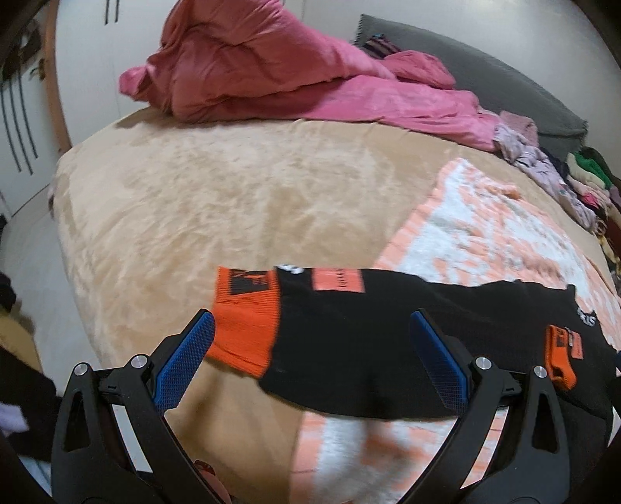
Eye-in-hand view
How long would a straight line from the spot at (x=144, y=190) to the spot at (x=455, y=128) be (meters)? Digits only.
0.856
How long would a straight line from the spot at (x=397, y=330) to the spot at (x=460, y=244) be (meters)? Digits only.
0.168
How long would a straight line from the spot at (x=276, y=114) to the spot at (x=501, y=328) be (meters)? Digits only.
0.597
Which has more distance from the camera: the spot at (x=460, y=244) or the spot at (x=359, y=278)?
spot at (x=460, y=244)
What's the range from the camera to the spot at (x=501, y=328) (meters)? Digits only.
0.176
